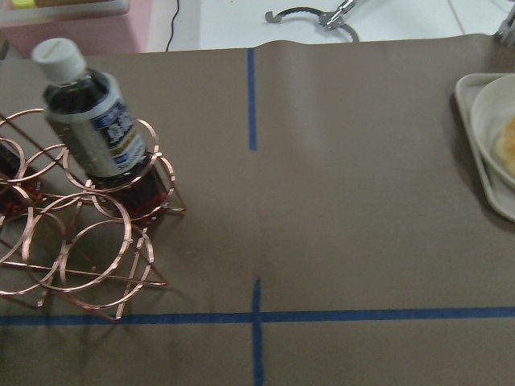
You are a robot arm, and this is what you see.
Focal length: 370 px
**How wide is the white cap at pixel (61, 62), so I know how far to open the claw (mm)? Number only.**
29

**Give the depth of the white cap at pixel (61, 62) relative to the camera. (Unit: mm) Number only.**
259

